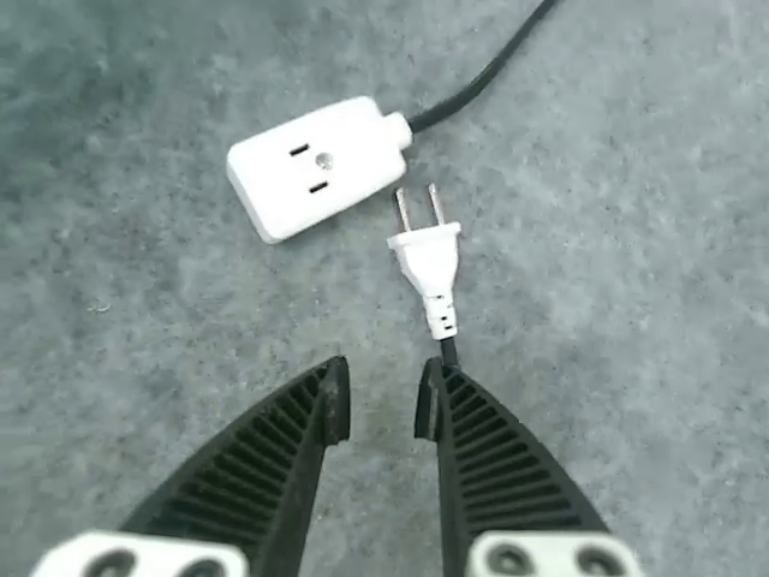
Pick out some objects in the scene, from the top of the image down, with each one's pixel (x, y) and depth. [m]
- white power plug: [288, 178], 0.158 m
- white power plug: [428, 257], 0.180 m

